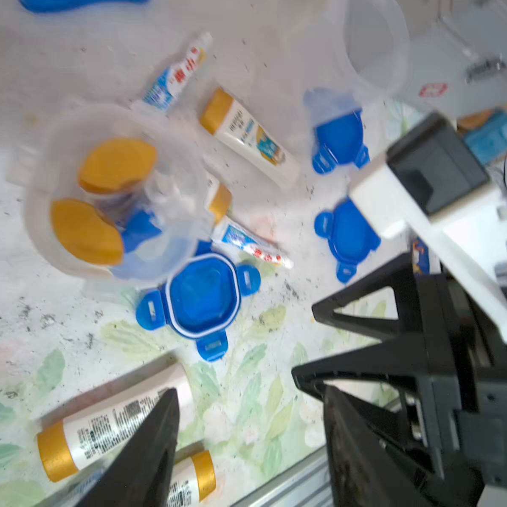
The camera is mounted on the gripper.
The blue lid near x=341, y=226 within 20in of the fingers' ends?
yes
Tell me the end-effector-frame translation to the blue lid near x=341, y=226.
4.6in right, 2.5in down, 11.4in forward
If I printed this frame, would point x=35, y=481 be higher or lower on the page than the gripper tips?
lower
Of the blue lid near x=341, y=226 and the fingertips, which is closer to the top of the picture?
the blue lid near x=341, y=226
